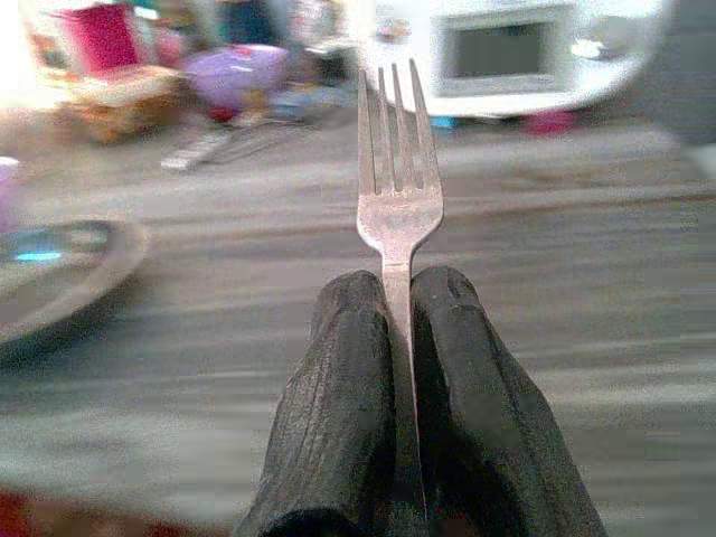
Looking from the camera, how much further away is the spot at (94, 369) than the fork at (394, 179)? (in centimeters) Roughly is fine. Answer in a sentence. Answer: It's 10 cm farther away.
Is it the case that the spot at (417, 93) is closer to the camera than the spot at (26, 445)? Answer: Yes.
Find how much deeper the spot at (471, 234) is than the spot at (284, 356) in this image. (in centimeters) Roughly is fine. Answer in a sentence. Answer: I'd say 7 cm.
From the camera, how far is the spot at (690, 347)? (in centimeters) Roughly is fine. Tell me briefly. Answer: Estimated at 19 cm.
